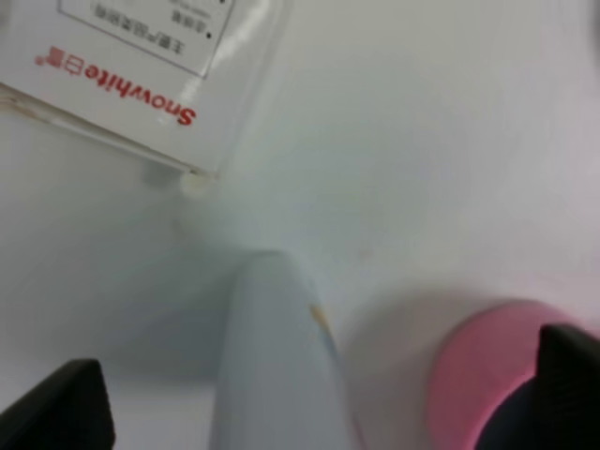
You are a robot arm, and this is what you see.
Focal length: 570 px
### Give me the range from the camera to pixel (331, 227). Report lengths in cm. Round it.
23 cm.

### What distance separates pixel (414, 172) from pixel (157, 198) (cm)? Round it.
10 cm.

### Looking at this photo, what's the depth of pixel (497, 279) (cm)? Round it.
24 cm.

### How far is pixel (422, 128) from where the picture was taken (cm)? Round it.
23 cm.

